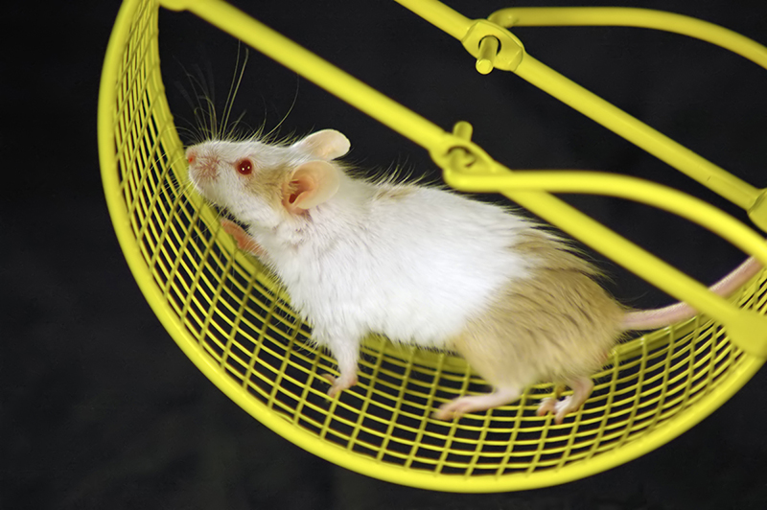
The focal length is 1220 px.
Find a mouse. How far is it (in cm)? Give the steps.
Location: (420, 268)
Edges: (190, 177), (688, 316)
Apparent span = √((688 − 190)² + (316 − 177)²) = 517 px
True span ≈ 9.8 cm
Distance = focal length × true span ÷ apparent span = 1220 × 9.8 ÷ 517 = 23.1 cm
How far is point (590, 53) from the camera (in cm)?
31.9
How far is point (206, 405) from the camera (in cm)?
27.9
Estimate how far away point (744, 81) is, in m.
0.314
